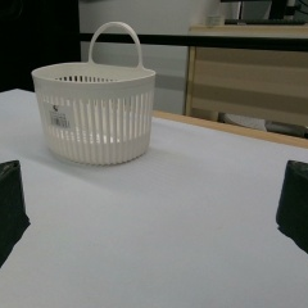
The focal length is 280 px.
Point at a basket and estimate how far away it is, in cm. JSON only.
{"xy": [94, 112], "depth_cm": 30.0}
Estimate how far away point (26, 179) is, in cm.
31.1
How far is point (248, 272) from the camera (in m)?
0.191
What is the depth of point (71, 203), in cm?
26.8
